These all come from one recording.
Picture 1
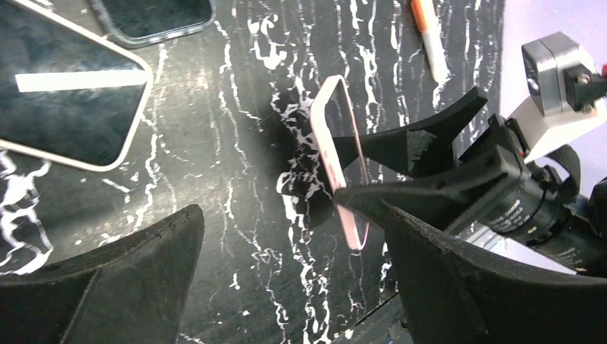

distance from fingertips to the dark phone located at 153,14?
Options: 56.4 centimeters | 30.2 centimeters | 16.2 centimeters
16.2 centimeters
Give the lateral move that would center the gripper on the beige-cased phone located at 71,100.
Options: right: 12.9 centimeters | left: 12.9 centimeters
left: 12.9 centimeters
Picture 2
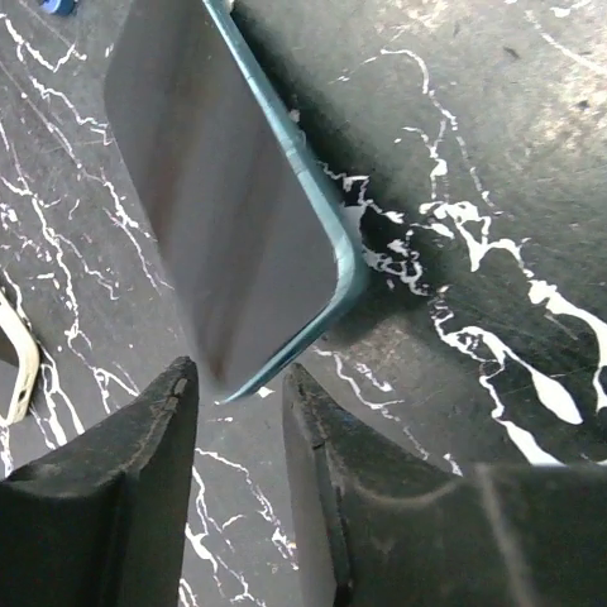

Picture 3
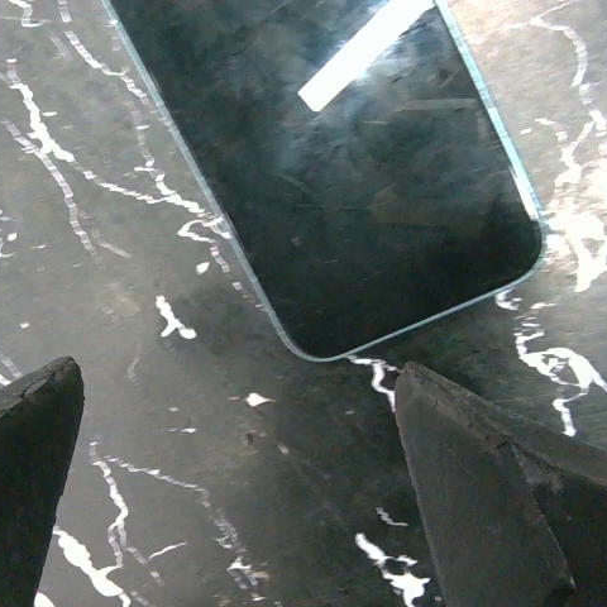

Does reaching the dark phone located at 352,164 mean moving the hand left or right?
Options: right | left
right
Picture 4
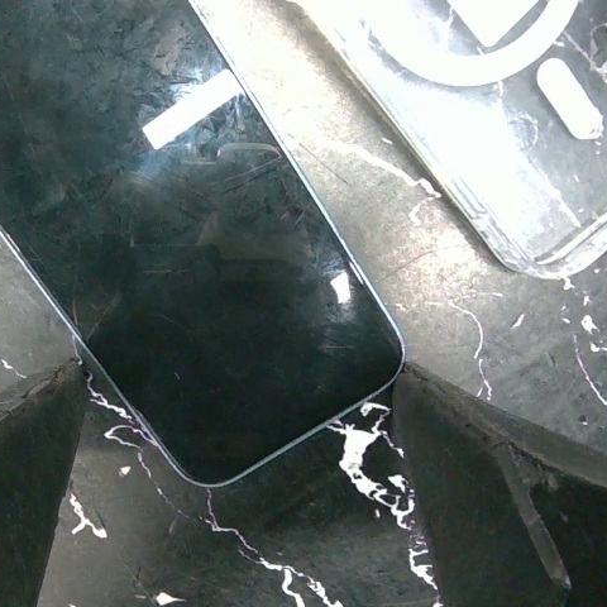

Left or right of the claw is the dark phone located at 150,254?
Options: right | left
left
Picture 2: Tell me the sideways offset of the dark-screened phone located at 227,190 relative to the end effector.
Left: 0.3 centimeters.
